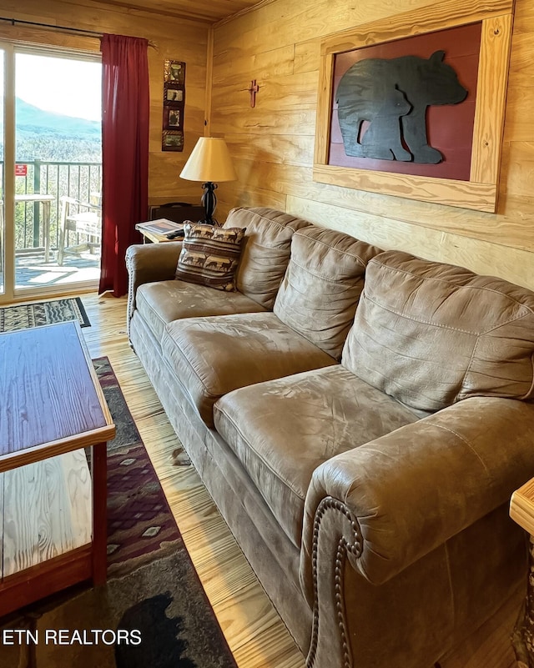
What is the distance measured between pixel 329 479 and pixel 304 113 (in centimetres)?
247

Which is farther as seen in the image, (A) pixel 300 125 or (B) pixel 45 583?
(A) pixel 300 125

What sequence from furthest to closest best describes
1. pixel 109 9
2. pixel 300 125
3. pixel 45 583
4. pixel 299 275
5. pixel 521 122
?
pixel 109 9
pixel 300 125
pixel 299 275
pixel 521 122
pixel 45 583

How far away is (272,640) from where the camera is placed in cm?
140

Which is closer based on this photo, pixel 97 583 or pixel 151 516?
pixel 97 583

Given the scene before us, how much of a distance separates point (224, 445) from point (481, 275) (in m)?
1.14

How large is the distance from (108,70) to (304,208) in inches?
79.1

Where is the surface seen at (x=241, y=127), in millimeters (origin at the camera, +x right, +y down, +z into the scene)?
(-194, -1578, 3727)

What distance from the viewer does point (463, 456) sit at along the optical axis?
1168 millimetres

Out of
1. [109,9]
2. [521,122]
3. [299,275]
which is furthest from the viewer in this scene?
[109,9]

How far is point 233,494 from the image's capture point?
1642 millimetres

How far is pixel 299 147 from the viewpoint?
3.00 m

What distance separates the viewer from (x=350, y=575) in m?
1.06

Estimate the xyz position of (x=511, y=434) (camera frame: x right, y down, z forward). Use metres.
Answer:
(0.64, 0.26, 1.28)

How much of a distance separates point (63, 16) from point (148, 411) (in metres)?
3.01

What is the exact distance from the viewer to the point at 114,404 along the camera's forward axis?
2562mm

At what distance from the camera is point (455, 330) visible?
158 cm

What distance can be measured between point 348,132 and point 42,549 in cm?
229

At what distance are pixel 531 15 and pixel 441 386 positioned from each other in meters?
1.33

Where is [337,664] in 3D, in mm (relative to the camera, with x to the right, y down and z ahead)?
(161, 757, 1119)

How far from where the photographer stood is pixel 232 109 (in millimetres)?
3855

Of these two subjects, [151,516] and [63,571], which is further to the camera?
[151,516]

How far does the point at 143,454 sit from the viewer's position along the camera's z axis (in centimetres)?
219
